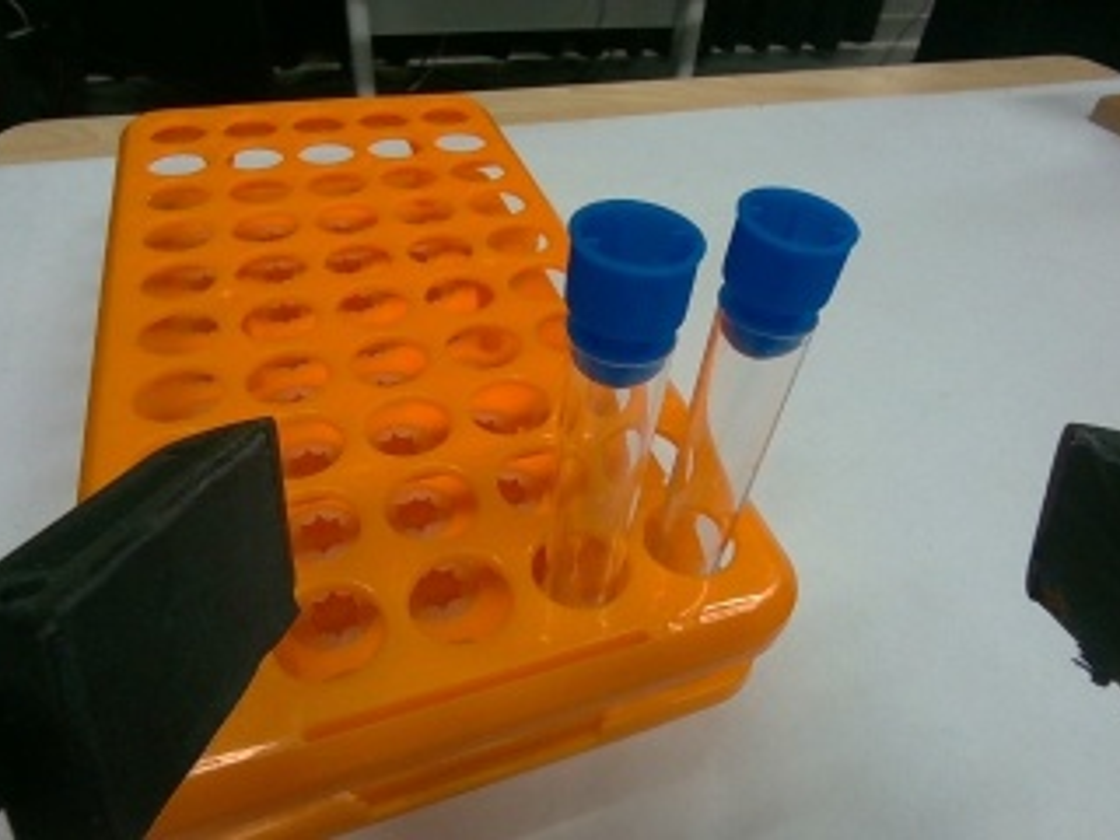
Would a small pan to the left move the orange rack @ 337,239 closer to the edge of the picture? no
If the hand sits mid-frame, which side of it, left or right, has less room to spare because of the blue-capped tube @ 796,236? right
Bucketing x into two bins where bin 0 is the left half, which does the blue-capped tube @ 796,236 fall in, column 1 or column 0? column 1
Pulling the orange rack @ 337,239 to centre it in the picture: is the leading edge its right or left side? right
